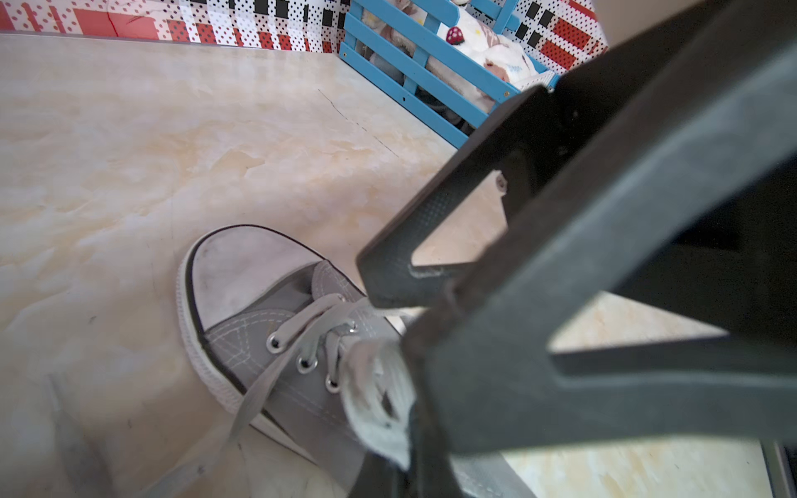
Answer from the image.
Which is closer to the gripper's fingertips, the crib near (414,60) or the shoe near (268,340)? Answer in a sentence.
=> The shoe sits closer.
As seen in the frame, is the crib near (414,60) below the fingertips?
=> No.
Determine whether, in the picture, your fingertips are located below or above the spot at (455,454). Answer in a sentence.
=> In the picture, the fingertips are above the spot at (455,454).
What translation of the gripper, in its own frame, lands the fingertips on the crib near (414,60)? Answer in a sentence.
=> Go 1.6 cm to the right, 12.8 cm up and 40.8 cm forward.
